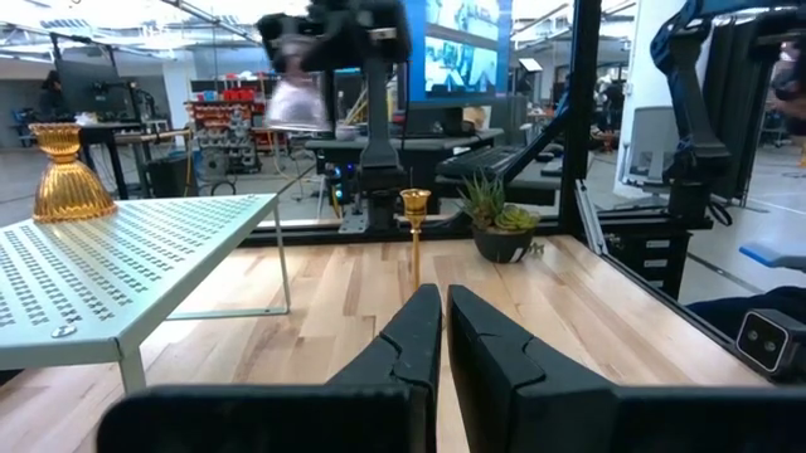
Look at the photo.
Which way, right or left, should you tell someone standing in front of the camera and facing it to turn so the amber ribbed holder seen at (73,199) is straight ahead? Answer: Right
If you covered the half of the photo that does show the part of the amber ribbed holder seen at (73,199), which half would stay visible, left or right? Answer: Right
